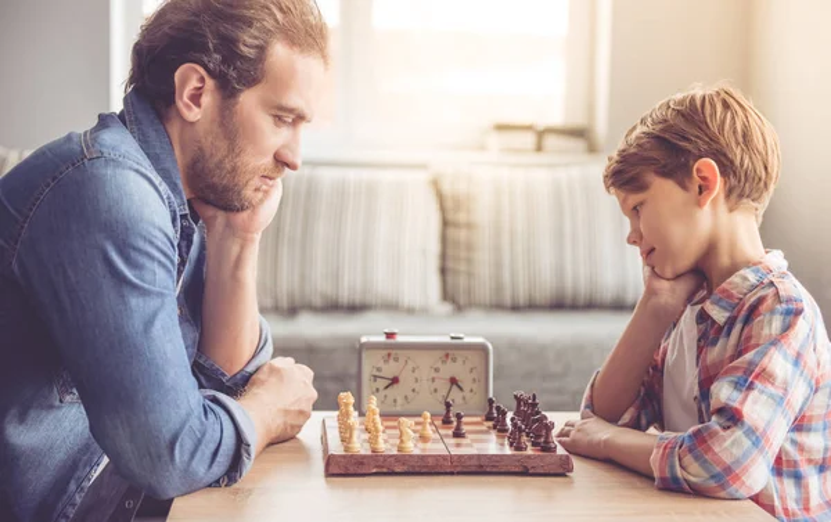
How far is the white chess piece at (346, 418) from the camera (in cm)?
159.0
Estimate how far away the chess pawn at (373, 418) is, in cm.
153.5
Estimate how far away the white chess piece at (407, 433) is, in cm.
146.8
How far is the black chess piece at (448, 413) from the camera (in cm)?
167.7
